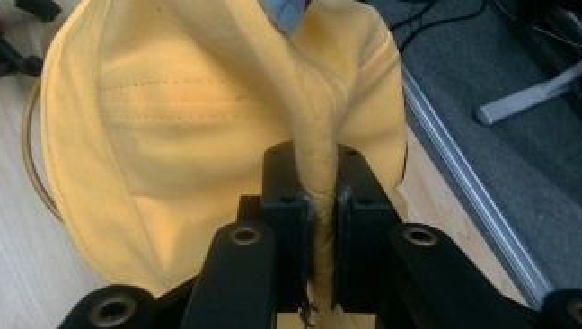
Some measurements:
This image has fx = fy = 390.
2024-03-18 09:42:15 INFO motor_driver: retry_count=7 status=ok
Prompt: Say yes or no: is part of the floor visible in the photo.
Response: Yes

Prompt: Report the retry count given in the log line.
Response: 7

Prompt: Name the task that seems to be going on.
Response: Gripping a yellow fabric item

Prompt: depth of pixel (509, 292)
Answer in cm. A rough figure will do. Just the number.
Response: 47

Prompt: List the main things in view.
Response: Yellow fabric item, black gripper, cables, metal strip, floor

